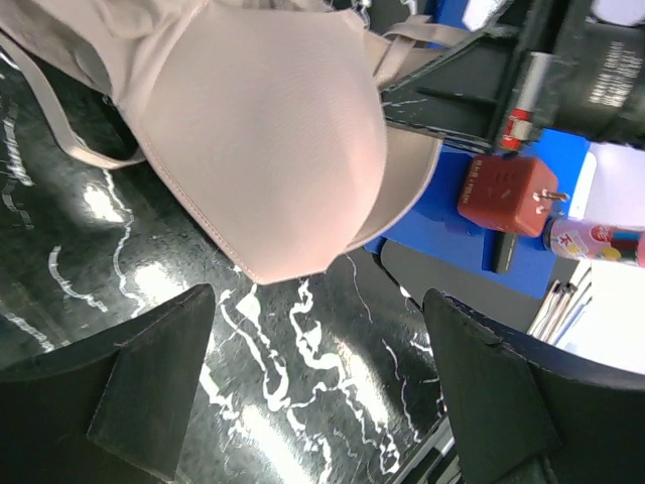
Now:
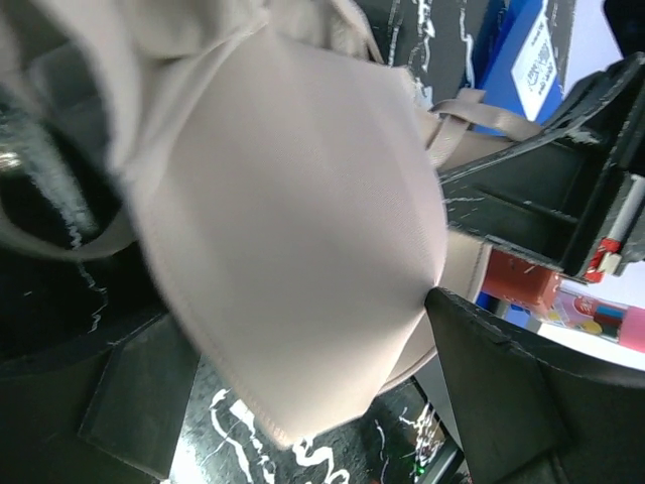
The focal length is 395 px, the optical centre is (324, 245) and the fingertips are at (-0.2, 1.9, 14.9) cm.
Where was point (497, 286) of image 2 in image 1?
[485, 216]
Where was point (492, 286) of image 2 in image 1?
[481, 217]
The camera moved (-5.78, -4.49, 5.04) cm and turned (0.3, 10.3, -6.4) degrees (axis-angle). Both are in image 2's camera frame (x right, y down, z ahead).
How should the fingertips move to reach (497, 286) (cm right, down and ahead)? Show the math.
Same point in image 1: (485, 216)
Lens distortion: small
Corrected for the turn = (485, 216) rotated by (-0.3, -10.3, 6.4) degrees = (409, 233)
Shift in x = 409 - 497 = -88 px
Pixels from centre = 409 - 324 = 85 px
Depth = (focal length * move right - pixels from centre * move ahead) / shift = (395 * (-5.78) - 85 * 5.04) / (-88) = (-2283.1 - 428.4) / (-88) = -2711.5 / (-88) = 30.8 cm
Right of the camera = (x - centre x) * depth / focal length = (497 - 324) * 30.8 / 395 = 13.5 cm
Down from the camera = (y - centre y) * depth / focal length = (286 - 245) * 30.8 / 395 = 3.2 cm
Offset = (right, down, depth) - fingertips = (13.5, 3.2, 30.8) - (-0.2, 1.9, 14.9) = (13.7, 1.3, 15.9) cm
Would the fingertips close on that exact spot? no
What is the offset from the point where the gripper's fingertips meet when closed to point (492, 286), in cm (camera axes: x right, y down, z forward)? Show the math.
Same point in image 1: (481, 217)
Lens distortion: small
Corrected for the turn = (481, 217) rotated by (-0.3, -10.3, 6.4) degrees = (405, 233)
Shift in x = 405 - 492 = -87 px
Pixels from centre = 405 - 324 = 81 px
Depth = (focal length * move right - pixels from centre * move ahead) / shift = (395 * (-5.78) - 81 * 5.04) / (-87) = (-2283.1 - 408.24) / (-87) = -2691.34 / (-87) = 30.9 cm
Right of the camera ≈ 13.3 cm
Down from the camera ≈ 3.2 cm
Offset = (right, down, depth) - fingertips = (13.3, 3.2, 30.9) - (-0.2, 1.9, 14.9) = (13.5, 1.3, 16.0) cm
Would the fingertips close on that exact spot? no
